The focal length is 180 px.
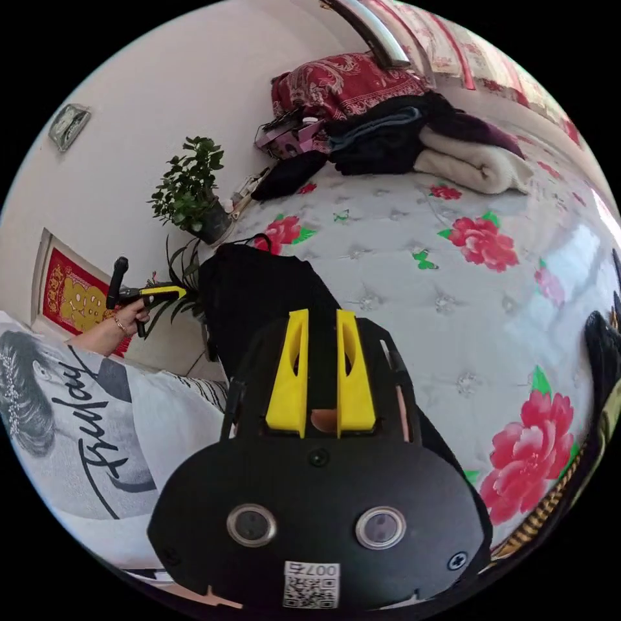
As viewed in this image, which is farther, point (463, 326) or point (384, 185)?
point (384, 185)

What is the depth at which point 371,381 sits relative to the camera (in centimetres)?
7.1

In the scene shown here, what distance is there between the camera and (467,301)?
193 mm

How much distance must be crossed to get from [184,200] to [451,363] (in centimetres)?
74.1

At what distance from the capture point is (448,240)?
0.240 metres

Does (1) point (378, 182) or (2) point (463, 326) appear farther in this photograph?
(1) point (378, 182)

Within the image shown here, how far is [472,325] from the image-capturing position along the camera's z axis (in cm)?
17.9

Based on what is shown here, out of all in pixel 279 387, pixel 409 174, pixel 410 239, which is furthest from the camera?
pixel 409 174

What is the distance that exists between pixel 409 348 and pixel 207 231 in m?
0.748

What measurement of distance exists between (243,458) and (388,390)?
0.059m

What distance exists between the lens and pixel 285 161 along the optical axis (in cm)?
64.7

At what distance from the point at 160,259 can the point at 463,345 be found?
1.251 meters

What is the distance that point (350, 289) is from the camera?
0.961 feet

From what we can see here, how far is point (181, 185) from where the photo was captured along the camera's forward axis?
19.47 inches

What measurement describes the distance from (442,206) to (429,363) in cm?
32.0

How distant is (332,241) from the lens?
36.4 cm

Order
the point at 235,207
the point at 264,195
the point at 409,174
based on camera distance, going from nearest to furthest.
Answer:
the point at 409,174 < the point at 264,195 < the point at 235,207

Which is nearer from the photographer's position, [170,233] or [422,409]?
[422,409]

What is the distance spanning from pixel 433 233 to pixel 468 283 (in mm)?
115

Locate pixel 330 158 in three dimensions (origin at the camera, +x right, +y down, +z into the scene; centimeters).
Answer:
(6.9, -49.1, 43.4)

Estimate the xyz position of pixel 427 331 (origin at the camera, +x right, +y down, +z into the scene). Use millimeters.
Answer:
(155, 18, 208)

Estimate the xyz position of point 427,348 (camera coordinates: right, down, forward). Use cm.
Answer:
(15.0, 3.9, 19.9)

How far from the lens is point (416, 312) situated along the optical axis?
0.226 meters
